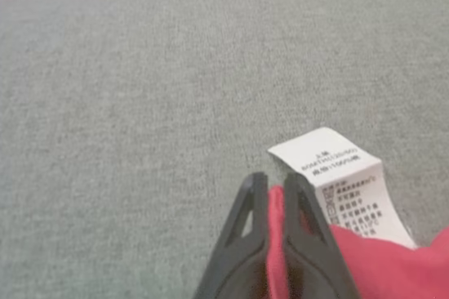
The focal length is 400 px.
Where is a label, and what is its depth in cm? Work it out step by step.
Location: (340, 169)
Edge pixels: (306, 134), (399, 243)
Size in pixels = sqrt((399 - 306)^2 + (243 - 134)^2) = 143 px
Physical size ≈ 5.1 cm
Distance = focal length * physical size / size in pixels = 400 * 5.1 / 143 = 14.3 cm
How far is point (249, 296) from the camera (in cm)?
7.2
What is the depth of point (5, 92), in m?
0.171
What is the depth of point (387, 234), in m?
0.125
